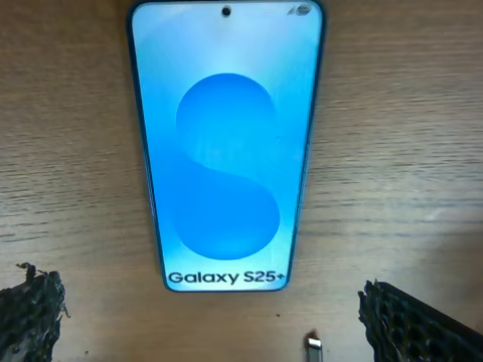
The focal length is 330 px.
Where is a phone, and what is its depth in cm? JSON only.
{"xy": [225, 54], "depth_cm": 12.9}
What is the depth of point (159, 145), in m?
0.15
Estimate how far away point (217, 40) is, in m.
0.13
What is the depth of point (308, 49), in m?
0.13
